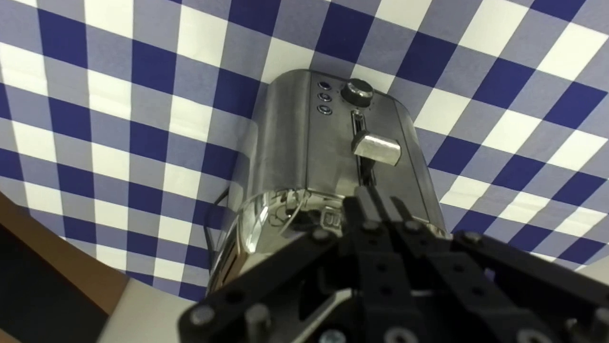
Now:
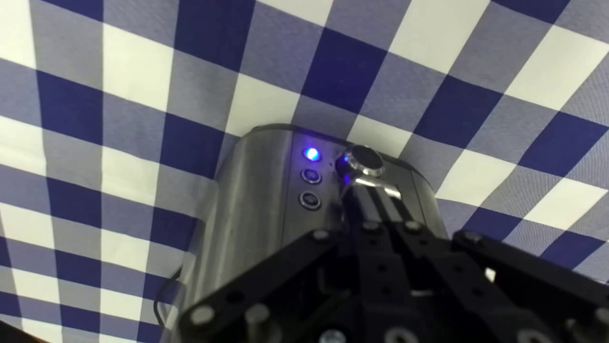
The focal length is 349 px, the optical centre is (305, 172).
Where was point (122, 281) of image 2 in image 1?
[178, 208]
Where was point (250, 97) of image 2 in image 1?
[279, 52]
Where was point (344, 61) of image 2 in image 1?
[345, 25]
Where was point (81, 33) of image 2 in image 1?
[165, 11]
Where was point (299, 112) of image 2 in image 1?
[315, 61]
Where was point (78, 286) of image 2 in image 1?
[143, 214]
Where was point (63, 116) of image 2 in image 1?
[147, 72]
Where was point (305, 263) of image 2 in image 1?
on the gripper
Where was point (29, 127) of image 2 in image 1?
[122, 82]
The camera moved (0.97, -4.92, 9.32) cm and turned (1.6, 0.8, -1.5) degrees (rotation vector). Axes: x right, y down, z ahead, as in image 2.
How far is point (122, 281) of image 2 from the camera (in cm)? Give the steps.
In image 1: (178, 208)
Lens distortion: small
Without the rotation = (178, 208) rotated by (-1.6, -0.8, 1.5) degrees = (171, 215)
Shift in y = 215 - 281 = -66 px
Pixels from centre = 215 - 172 = 43 px
Depth = (focal length · move down - pixels from centre · move ahead) / shift = (349 · (-4.92) - 43 · 9.32) / (-66) = (-1717.08 - 400.76) / (-66) = -2117.84 / (-66) = 32.1 cm
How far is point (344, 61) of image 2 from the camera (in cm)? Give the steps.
In image 1: (345, 25)
Lens distortion: small
Without the rotation = (345, 25) rotated by (-1.6, -0.8, 1.5) degrees = (343, 38)
Shift in y = 38 - 61 = -23 px
Pixels from centre = 38 - 172 = -134 px
Depth = (focal length · move down - pixels from centre · move ahead) / shift = (349 · (-4.92) - (-134) · 9.32) / (-23) = (-1717.08 - (-1248.88)) / (-23) = -468.2 / (-23) = 20.4 cm
